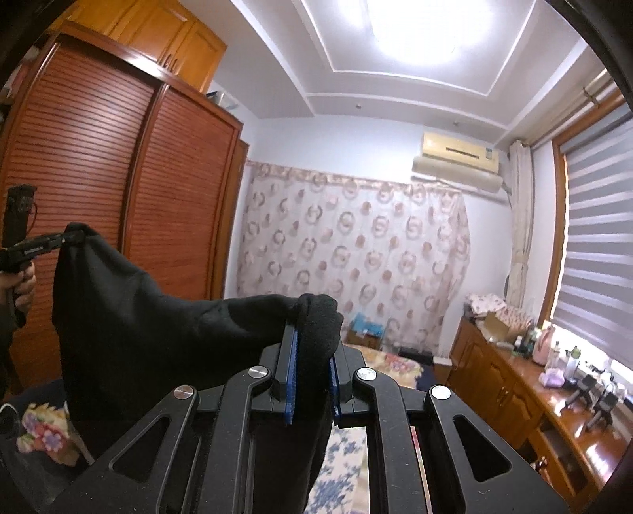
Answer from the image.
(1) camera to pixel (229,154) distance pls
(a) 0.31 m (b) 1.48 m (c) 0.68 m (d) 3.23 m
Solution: (b) 1.48 m
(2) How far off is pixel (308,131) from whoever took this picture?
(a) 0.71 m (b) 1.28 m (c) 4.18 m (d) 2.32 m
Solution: (d) 2.32 m
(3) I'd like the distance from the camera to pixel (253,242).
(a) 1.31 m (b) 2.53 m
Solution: (b) 2.53 m
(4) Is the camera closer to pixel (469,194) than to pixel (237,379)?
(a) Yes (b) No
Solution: (b) No
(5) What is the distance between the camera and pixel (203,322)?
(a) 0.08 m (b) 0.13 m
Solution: (b) 0.13 m
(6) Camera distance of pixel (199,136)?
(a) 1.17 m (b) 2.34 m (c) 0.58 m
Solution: (a) 1.17 m
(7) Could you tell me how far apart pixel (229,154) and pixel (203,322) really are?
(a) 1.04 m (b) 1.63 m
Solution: (b) 1.63 m
